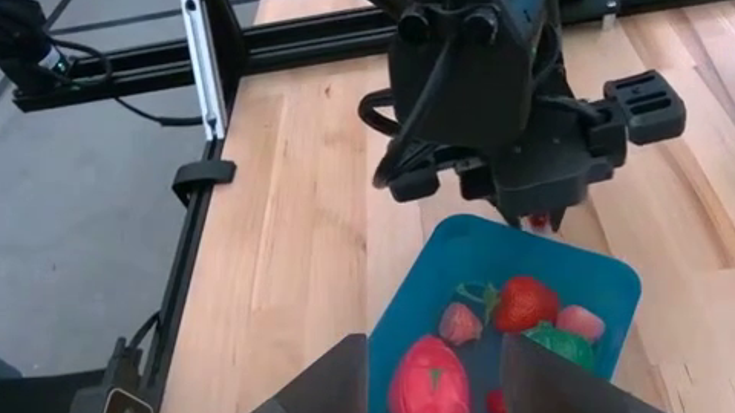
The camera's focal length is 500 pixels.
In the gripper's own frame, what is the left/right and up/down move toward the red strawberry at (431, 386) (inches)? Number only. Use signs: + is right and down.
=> 0.3, 4.3
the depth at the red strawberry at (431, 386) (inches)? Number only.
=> 11.2
